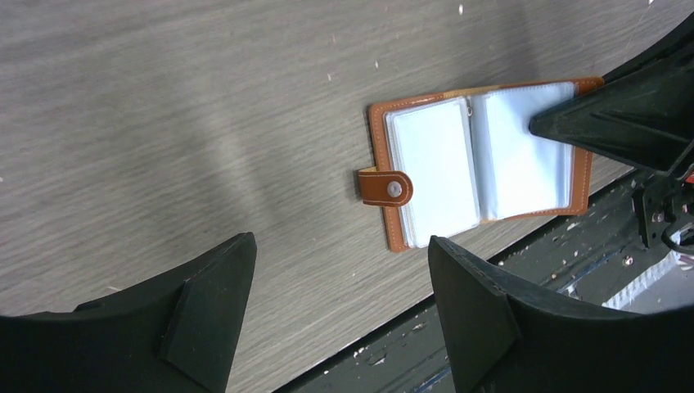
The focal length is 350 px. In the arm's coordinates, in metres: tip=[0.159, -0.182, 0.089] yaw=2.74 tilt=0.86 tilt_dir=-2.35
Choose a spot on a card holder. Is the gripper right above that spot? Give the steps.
Card holder: at (384, 182)
Spot straight below the gripper: (291, 216)
Offset right in the picture: about 0.051 m
Offset up in the picture: about 0.021 m
Picture right, in the arm's axes = (cos(yaw), sin(yaw)) = (cos(2.74), sin(2.74)) = (-0.920, 0.391)
Picture up, in the arm's axes = (-sin(yaw), cos(yaw)) = (-0.391, -0.920)
Move = offset right * picture right + offset up * picture up = 0.051 * (-0.920, 0.391) + 0.021 * (-0.391, -0.920) = (-0.055, 0.001) m
Goal = tip + move = (0.159, -0.182) + (-0.055, 0.001) = (0.104, -0.181) m
Length of the move = sqrt((-0.055)^2 + 0.001^2) = 0.055 m
Lined up (within 0.02 m)? 0.055 >= 0.02, so no
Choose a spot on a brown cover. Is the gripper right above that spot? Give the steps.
Brown cover: at (586, 83)
Spot straight below the gripper: (291, 216)
Offset right in the picture: about 0.171 m
Offset up in the picture: about 0.083 m
Picture right, in the arm's axes = (cos(yaw), sin(yaw)) = (cos(2.74), sin(2.74)) = (-0.920, 0.391)
Picture up, in the arm's axes = (-sin(yaw), cos(yaw)) = (-0.391, -0.920)
Move = offset right * picture right + offset up * picture up = 0.171 * (-0.920, 0.391) + 0.083 * (-0.391, -0.920) = (-0.190, -0.009) m
Goal = tip + move = (0.159, -0.182) + (-0.190, -0.009) = (-0.031, -0.191) m
Length of the move = sqrt((-0.190)^2 + (-0.009)^2) = 0.190 m
Lined up (within 0.02 m)? 0.190 >= 0.02, so no
